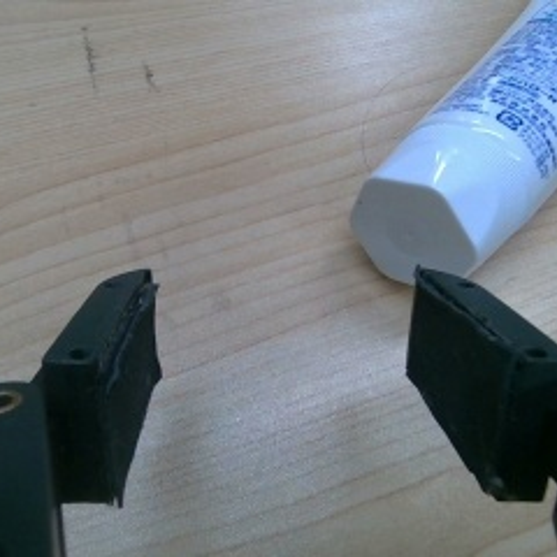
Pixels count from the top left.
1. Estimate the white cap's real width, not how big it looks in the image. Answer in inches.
2
